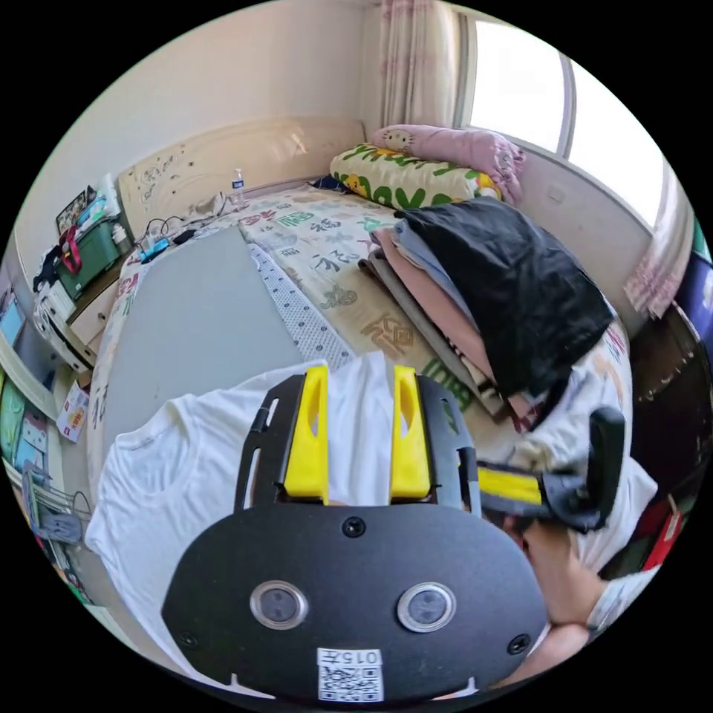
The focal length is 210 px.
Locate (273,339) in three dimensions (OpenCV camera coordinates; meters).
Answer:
(-0.163, -0.046, 0.375)

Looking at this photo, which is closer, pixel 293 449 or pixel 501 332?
pixel 293 449

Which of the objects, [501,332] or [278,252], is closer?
[501,332]

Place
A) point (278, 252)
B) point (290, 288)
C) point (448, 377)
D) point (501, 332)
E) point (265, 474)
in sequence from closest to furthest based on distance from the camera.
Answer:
point (265, 474)
point (501, 332)
point (448, 377)
point (290, 288)
point (278, 252)

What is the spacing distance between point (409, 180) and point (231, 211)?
1110 mm

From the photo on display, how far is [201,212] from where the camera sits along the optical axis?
2.898 ft

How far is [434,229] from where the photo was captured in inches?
12.89

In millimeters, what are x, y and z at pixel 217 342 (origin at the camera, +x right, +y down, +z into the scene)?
(-290, -44, 369)

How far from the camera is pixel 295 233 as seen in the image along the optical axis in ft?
2.281

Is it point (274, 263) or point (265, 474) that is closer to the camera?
point (265, 474)

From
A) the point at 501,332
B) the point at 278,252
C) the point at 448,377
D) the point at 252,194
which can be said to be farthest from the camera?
the point at 252,194

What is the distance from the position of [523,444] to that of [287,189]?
211.1cm

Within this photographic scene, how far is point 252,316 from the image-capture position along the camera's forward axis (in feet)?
1.350

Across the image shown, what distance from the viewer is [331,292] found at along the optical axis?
0.460 m

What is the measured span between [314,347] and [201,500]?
1.022ft

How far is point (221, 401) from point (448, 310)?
421 mm

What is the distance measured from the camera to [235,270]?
53.0 cm

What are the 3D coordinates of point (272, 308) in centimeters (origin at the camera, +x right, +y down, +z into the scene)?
(-19.0, -12.0, 42.5)

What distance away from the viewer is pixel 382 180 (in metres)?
0.872

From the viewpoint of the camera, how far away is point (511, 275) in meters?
0.276

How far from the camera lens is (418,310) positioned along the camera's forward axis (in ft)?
1.261

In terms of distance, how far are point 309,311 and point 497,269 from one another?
36.7cm

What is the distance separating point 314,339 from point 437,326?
22.6cm
